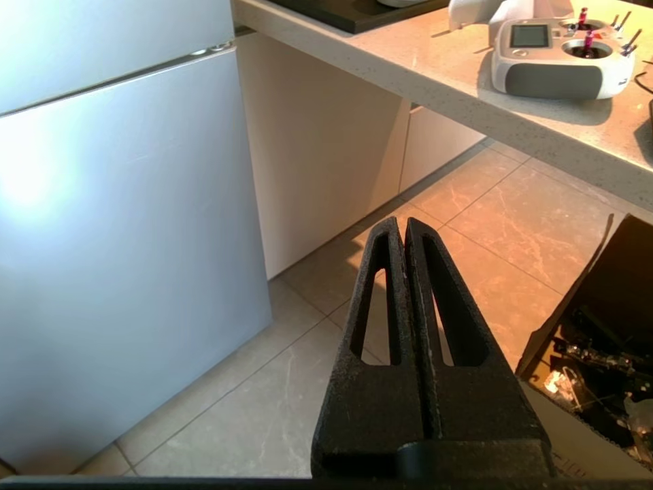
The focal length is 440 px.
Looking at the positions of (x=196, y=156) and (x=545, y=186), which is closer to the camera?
(x=196, y=156)

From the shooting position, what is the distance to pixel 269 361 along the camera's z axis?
1125 millimetres

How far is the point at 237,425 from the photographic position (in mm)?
1019

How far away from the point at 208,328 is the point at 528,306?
86.0cm

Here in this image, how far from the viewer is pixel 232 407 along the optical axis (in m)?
1.049

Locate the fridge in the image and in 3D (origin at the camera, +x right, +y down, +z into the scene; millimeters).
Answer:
[85,225], at (-363, -29, 699)

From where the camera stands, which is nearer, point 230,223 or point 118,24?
point 118,24

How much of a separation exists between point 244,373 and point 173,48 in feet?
2.462

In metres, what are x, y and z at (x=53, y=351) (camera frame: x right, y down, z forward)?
(-0.457, 0.179, 0.778)

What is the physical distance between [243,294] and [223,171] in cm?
32.8

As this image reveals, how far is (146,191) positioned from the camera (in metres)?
0.740

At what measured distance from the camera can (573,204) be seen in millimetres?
1469

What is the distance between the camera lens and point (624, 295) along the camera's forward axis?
3.018ft

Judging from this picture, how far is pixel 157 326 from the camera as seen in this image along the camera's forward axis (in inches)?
35.84

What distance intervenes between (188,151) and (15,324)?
37.2cm

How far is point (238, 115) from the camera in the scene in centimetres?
78.6

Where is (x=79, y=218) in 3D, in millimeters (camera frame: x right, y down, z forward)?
(-365, -39, 688)
